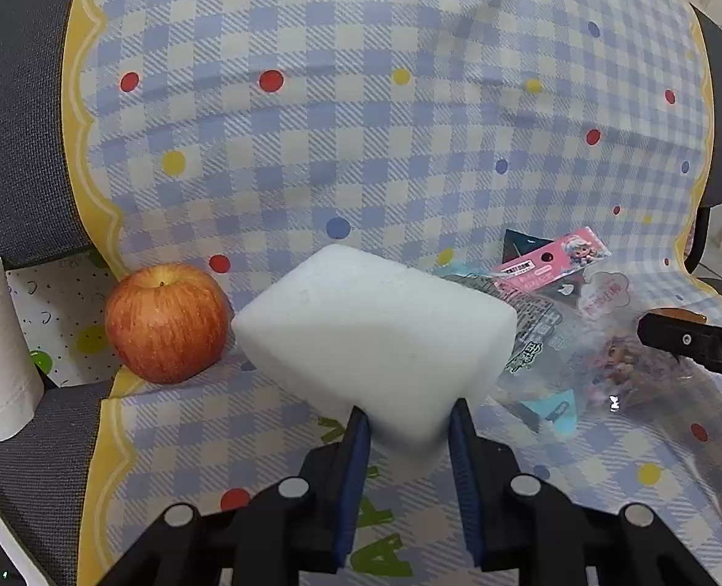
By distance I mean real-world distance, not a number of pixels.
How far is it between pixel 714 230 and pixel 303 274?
652 millimetres

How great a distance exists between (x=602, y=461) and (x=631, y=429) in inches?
1.11

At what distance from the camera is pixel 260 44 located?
16.7cm

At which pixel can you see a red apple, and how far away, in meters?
[166, 326], 0.190 meters

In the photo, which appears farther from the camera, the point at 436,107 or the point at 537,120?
the point at 537,120

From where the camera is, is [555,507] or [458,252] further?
[458,252]

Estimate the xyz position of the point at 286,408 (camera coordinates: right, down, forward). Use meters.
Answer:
(-0.041, 0.061, 0.192)

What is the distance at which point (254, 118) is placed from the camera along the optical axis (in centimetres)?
18.6

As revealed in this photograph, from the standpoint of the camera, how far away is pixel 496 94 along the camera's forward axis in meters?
0.222

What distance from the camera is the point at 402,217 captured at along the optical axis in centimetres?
24.2

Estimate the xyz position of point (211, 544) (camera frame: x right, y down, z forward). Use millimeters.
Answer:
(-33, 51, 62)

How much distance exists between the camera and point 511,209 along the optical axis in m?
0.277

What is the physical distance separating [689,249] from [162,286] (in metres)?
0.573

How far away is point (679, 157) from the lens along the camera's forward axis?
0.271 meters

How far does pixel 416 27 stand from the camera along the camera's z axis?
0.584ft

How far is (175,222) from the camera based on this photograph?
0.212 m

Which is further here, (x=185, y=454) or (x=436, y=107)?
(x=436, y=107)

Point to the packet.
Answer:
[569, 335]

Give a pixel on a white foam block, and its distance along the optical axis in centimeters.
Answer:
(375, 335), 13.4 centimeters

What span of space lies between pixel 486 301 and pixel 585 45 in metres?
0.249
